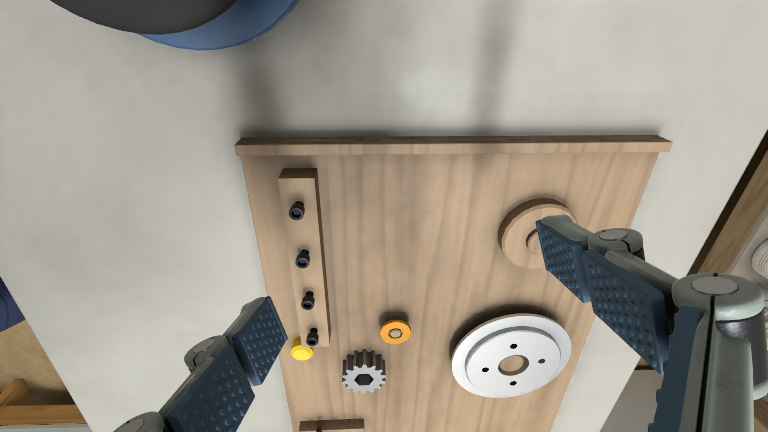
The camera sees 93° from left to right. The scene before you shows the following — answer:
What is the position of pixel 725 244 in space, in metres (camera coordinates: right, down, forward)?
(1.128, 0.094, 1.217)

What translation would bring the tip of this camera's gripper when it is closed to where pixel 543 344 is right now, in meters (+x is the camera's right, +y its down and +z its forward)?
(0.133, 0.082, 0.161)

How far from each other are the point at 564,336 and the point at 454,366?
0.103 m

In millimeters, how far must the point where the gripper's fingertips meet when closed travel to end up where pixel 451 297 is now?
172

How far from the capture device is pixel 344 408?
396 millimetres

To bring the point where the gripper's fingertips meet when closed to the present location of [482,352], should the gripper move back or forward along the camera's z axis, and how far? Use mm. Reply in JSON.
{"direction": "forward", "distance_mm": 163}

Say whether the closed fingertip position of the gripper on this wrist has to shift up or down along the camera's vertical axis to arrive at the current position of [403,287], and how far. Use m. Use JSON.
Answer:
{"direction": "down", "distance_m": 0.029}

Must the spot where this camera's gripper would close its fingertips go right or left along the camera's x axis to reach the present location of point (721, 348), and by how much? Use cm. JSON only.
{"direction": "right", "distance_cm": 6.1}

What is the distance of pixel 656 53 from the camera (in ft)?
0.796

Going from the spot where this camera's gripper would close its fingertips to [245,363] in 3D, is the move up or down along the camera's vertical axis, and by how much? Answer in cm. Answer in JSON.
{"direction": "down", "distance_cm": 2.7}

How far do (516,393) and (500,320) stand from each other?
9.7 cm

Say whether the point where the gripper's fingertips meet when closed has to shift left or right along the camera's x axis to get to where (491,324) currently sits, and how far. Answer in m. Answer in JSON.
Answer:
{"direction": "right", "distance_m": 0.084}

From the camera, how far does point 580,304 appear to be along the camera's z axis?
1.109 feet

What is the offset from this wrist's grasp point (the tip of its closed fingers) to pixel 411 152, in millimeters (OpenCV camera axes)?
(9, -76, 83)

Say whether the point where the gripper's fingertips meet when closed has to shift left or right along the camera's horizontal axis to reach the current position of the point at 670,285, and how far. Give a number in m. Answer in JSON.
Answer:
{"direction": "right", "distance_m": 0.065}

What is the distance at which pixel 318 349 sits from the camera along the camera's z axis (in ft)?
1.149

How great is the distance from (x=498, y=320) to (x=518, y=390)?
3.71 inches

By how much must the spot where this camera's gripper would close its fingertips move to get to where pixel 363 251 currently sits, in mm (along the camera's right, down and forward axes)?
(-26, -4, 131)

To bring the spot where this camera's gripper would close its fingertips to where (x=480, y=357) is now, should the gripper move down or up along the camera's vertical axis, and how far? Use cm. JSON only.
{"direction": "down", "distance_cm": 9.5}

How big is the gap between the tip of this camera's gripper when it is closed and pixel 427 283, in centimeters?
15.5
